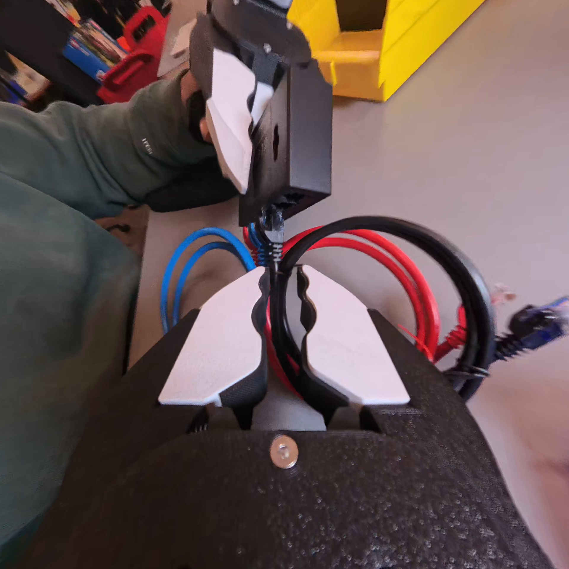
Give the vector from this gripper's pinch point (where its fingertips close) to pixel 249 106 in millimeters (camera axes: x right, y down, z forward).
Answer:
(-23, -109, 13)

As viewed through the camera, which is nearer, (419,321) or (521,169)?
(419,321)

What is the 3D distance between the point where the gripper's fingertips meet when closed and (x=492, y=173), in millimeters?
197

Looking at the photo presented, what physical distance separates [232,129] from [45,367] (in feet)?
0.80

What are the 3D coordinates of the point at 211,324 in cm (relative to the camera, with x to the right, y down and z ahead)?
(-2.7, 1.5, 8.7)

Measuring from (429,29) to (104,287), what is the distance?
45.7 centimetres

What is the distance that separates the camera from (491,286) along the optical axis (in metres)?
0.16

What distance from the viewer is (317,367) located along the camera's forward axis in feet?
0.24

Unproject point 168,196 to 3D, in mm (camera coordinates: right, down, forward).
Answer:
(-161, -121, 331)

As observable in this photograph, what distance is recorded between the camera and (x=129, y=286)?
29.6 centimetres

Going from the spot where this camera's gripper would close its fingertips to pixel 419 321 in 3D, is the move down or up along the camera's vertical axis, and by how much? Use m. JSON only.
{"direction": "down", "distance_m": 0.029}

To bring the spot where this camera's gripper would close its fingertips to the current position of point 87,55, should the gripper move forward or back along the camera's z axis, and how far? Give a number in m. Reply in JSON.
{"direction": "forward", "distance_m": 0.653}

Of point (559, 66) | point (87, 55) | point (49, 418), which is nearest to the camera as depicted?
point (49, 418)

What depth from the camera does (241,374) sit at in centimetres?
6.9

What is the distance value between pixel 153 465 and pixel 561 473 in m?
0.18

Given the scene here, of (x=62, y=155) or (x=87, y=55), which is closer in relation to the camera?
(x=62, y=155)

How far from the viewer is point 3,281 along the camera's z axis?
0.674 feet

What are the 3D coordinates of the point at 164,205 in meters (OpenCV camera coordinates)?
(-0.168, -0.111, 0.335)

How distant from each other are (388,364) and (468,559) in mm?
40

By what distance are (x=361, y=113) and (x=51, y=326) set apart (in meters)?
0.40

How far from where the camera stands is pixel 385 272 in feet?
0.63

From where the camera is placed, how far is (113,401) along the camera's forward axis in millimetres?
63

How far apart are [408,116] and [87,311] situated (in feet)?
1.31

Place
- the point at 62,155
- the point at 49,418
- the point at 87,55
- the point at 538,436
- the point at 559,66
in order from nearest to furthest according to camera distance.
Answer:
the point at 538,436
the point at 49,418
the point at 559,66
the point at 62,155
the point at 87,55

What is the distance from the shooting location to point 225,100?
0.465 feet

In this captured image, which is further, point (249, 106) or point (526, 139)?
point (526, 139)

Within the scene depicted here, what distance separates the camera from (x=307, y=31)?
0.36 m
